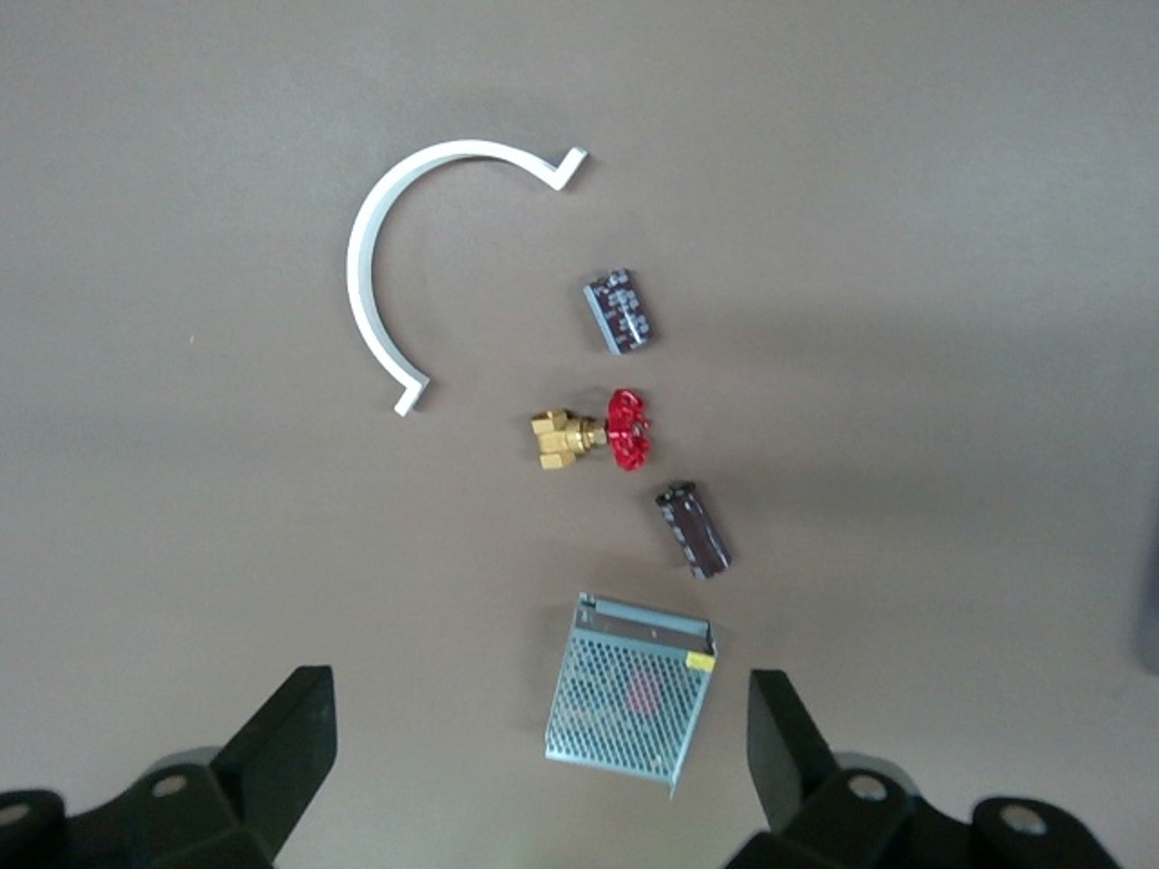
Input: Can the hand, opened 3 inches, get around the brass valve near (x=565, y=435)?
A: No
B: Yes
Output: B
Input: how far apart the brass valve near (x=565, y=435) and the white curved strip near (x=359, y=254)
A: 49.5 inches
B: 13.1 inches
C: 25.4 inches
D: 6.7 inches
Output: D
